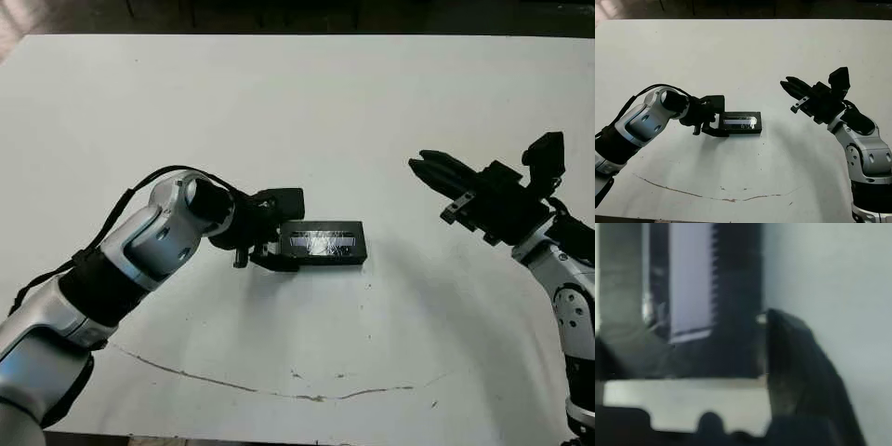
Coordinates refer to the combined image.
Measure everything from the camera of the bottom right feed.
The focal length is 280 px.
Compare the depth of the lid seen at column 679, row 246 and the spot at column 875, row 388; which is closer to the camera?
The lid seen at column 679, row 246 is the nearer one.
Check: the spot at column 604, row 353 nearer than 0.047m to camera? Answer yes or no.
No.
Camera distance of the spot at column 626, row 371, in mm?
About 87mm from the camera.
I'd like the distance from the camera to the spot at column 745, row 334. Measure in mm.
That's 92mm.
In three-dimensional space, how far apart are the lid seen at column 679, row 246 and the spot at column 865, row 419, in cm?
Roughly 9.3cm.
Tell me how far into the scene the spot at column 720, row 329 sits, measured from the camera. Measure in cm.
9.1cm from the camera.
